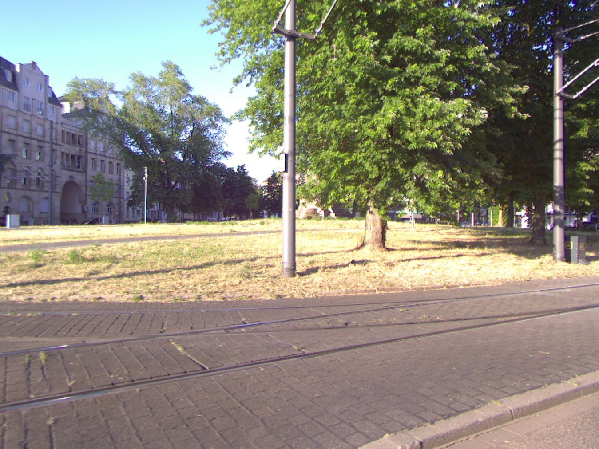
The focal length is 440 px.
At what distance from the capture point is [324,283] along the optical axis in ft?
28.7

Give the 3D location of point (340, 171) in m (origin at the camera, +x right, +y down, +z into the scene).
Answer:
(1.24, -1.58, 13.58)

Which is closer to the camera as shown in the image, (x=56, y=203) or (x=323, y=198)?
(x=323, y=198)

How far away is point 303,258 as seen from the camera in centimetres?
1101

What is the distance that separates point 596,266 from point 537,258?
1540mm

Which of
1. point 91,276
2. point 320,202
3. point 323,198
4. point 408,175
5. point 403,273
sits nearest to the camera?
point 91,276

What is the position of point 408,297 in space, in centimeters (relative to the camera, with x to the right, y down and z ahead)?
(193, 126, 816)

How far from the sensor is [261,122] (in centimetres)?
1623

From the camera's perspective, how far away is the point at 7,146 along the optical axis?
6180 cm

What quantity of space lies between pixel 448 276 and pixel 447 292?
1333 mm

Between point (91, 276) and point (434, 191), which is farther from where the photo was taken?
point (434, 191)

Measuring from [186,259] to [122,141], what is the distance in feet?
177

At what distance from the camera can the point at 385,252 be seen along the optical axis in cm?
1315

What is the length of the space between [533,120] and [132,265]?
20.3m

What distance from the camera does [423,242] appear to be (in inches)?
699

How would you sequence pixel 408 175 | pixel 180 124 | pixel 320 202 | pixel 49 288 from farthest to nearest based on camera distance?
1. pixel 180 124
2. pixel 320 202
3. pixel 408 175
4. pixel 49 288

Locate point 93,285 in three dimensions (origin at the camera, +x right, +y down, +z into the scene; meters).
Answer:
(-3.83, 1.10, 7.78)

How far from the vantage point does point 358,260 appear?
11260mm

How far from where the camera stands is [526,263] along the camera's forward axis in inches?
502

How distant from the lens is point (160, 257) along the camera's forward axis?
1137cm

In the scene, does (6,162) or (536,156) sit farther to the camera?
(6,162)

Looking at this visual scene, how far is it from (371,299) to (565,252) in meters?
10.2

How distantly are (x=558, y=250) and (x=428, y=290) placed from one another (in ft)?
26.2
